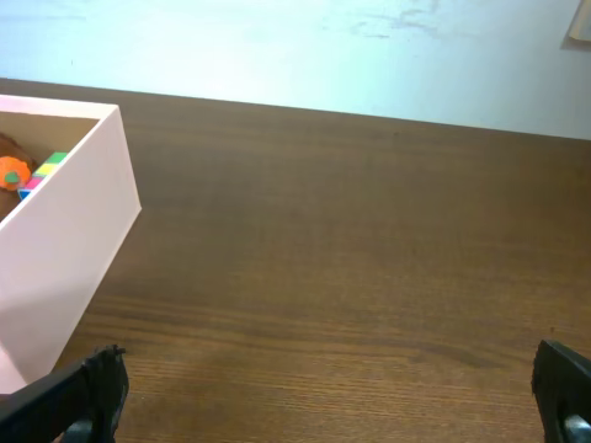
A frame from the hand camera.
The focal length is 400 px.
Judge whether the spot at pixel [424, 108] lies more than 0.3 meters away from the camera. yes
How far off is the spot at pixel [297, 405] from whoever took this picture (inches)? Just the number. 9.7
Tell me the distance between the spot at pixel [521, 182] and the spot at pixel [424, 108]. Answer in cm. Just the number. 19.3
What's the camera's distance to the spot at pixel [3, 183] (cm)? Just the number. 29.8
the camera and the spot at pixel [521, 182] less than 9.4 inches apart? no
